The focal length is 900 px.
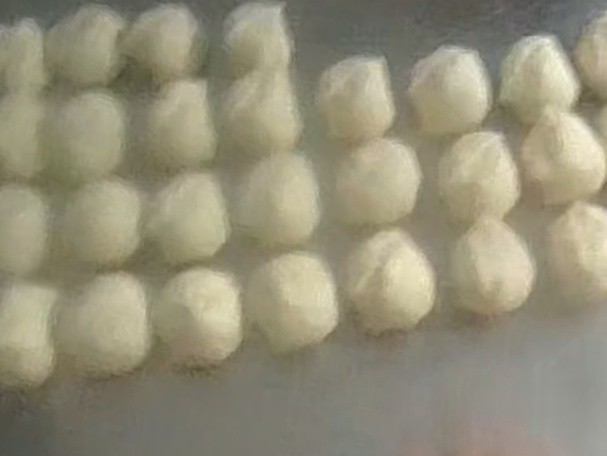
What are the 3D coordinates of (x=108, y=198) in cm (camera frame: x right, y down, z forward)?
(-11.5, -1.7, 52.8)

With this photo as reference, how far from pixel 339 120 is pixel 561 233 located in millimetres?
149

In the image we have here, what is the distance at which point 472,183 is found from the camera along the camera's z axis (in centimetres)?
52.5

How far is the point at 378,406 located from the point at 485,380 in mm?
62

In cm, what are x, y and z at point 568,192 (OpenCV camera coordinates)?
(15.7, -2.1, 53.2)

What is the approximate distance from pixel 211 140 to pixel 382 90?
11.4 centimetres

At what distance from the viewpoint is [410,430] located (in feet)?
1.599

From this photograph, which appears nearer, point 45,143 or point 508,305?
point 508,305

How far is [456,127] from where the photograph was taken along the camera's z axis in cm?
57.0

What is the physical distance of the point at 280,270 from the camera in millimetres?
490

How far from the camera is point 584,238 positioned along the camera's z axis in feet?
1.645

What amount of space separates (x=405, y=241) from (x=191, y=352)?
0.135 m

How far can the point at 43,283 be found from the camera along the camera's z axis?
506 millimetres

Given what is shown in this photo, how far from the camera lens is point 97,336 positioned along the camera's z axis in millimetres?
479

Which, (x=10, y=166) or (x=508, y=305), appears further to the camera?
(x=10, y=166)

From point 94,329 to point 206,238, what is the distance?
91 millimetres

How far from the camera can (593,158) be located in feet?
1.765

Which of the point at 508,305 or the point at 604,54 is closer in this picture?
the point at 508,305

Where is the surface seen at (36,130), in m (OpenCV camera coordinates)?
(-0.169, -0.062, 0.565)

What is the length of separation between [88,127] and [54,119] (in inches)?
0.91

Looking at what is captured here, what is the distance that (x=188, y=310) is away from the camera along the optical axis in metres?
0.489
